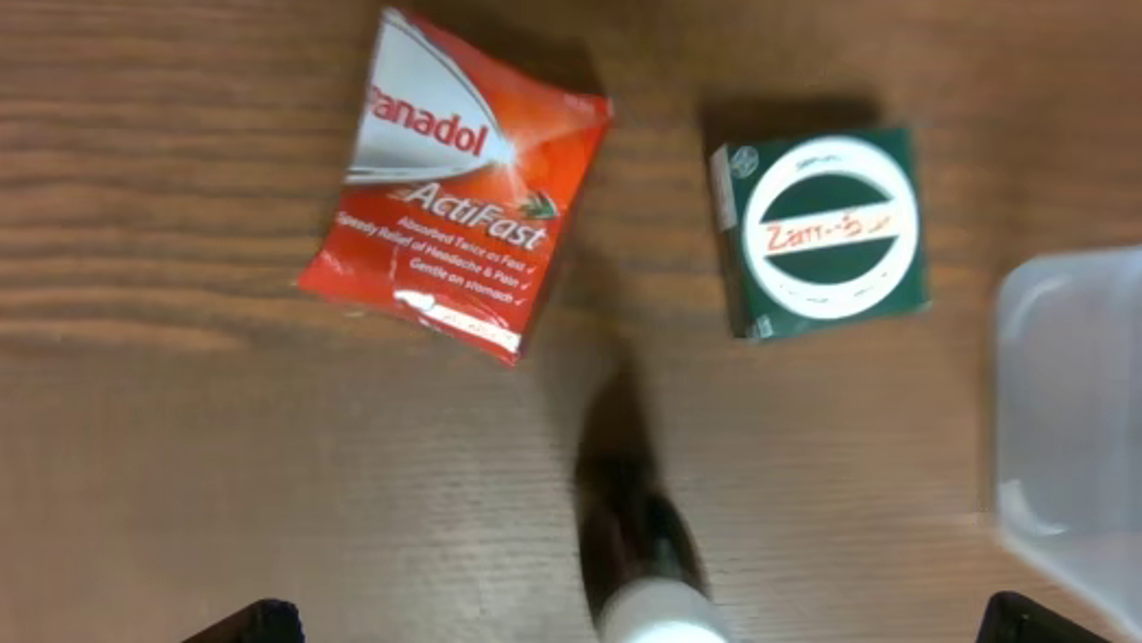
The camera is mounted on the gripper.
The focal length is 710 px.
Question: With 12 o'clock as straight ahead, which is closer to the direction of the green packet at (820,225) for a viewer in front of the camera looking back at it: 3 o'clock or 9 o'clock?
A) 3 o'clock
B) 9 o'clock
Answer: B)

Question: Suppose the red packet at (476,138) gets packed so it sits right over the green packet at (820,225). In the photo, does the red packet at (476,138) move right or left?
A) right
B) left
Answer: A)

